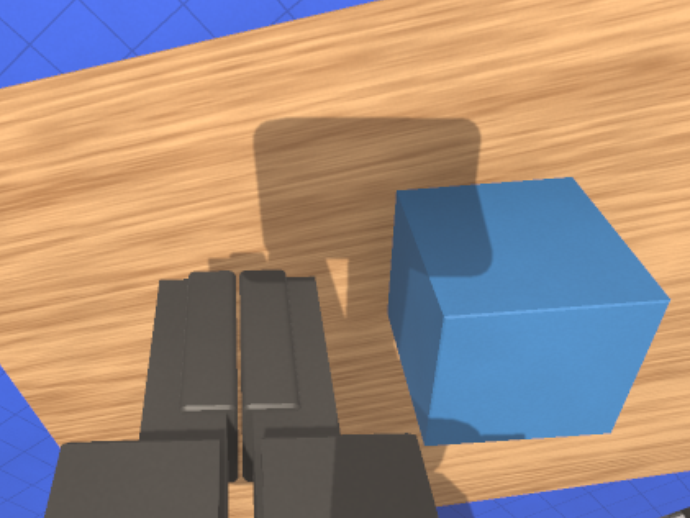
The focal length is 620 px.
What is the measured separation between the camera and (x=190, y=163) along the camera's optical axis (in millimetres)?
148

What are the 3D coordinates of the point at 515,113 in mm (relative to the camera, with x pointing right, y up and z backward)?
(40, 35, -153)

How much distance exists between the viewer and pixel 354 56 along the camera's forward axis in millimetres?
137

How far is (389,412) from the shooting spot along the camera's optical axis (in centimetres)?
22.6

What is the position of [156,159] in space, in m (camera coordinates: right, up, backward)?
(-0.046, 0.024, -0.146)

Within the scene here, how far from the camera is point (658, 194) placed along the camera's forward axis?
0.579 ft

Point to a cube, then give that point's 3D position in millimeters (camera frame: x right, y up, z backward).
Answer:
[517,312], at (34, -10, -132)

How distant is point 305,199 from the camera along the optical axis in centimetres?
16.0

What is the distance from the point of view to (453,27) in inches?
5.36

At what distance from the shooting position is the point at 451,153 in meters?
0.16

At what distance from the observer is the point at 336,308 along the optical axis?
189 millimetres
